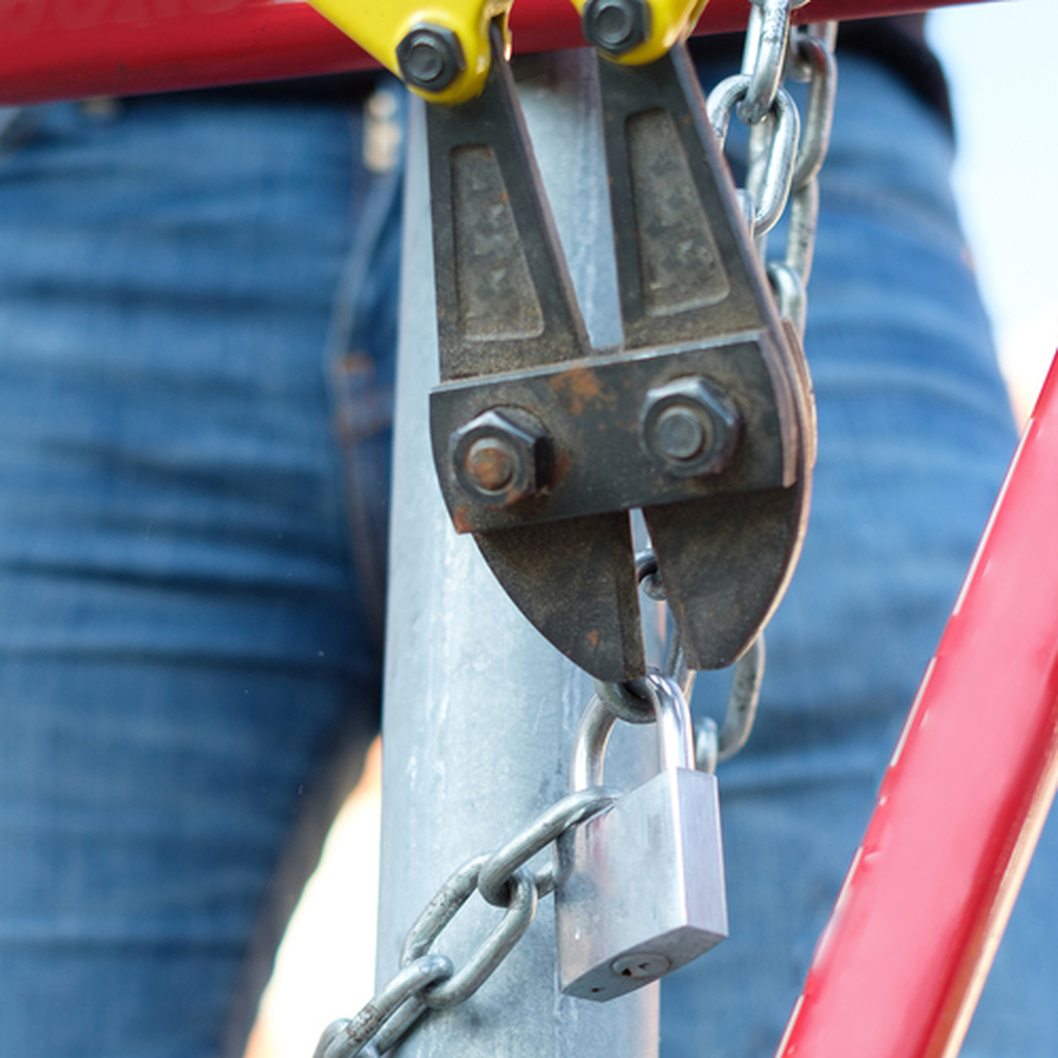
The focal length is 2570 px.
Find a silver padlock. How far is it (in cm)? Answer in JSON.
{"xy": [642, 862], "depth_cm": 49.3}
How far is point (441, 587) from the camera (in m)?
0.560
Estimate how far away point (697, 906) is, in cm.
48.9
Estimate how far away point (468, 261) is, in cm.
50.1
